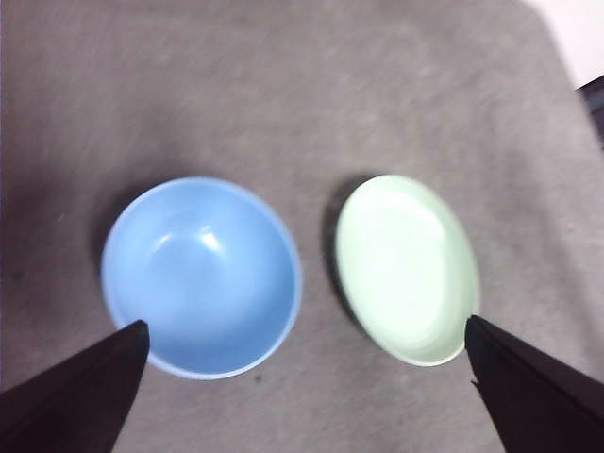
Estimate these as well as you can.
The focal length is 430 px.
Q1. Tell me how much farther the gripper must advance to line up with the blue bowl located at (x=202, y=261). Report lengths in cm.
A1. 20.7 centimetres.

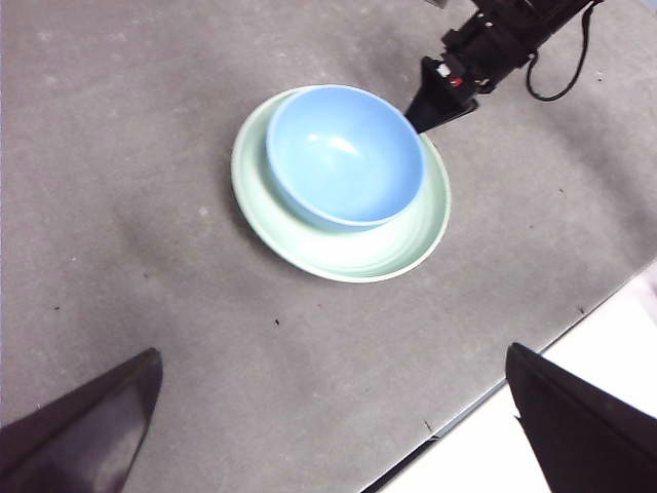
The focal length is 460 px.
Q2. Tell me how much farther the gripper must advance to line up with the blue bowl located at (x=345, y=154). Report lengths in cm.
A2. 38.0 centimetres.

